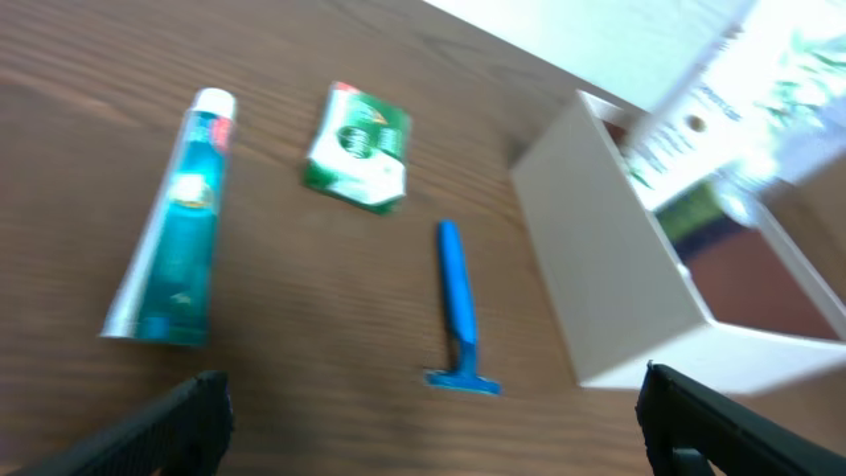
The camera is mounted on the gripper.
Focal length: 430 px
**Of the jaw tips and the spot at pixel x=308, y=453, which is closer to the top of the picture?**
The jaw tips

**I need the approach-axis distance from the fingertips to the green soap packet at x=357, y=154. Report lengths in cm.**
About 18.1 centimetres

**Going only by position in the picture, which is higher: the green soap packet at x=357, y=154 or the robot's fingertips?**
The green soap packet at x=357, y=154

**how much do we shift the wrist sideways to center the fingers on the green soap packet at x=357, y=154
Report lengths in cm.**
4.1 centimetres left

